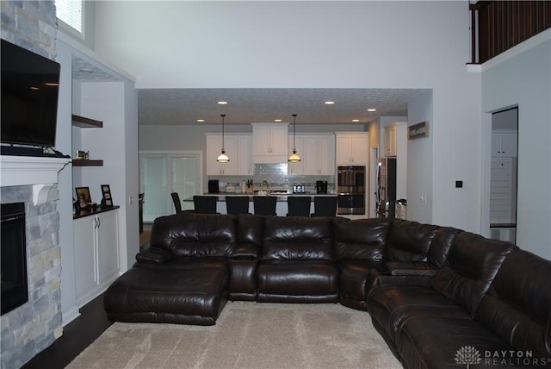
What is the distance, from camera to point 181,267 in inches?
168

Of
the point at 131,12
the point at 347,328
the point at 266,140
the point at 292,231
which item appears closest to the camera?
the point at 347,328

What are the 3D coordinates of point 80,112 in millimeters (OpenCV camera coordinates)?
(-2662, -981, 5363)

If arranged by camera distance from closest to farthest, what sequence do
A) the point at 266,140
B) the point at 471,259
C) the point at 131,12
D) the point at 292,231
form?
the point at 471,259, the point at 292,231, the point at 131,12, the point at 266,140

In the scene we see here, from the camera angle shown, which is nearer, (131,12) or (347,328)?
(347,328)

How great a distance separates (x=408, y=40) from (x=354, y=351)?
4.51 metres

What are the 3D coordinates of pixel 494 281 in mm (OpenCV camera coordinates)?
(1585, 701, 2842)

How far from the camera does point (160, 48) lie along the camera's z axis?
5.82 meters

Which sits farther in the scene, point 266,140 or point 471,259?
point 266,140

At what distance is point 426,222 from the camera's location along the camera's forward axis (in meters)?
6.07

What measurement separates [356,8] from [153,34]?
3.01m

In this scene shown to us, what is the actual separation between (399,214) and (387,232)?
3.12 m

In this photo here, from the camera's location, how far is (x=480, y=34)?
5859 millimetres

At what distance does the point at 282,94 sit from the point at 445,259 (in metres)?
3.69

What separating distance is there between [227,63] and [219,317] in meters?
3.63

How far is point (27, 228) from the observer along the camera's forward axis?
3.09 m

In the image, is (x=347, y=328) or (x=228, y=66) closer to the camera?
(x=347, y=328)

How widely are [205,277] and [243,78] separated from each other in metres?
3.14

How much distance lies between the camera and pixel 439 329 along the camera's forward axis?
8.27 ft

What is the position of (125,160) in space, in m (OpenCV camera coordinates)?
(-2.05, -0.32, 5.36)

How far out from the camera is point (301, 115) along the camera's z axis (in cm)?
850

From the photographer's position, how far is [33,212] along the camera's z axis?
3.16 m

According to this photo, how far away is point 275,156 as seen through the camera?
32.8 ft
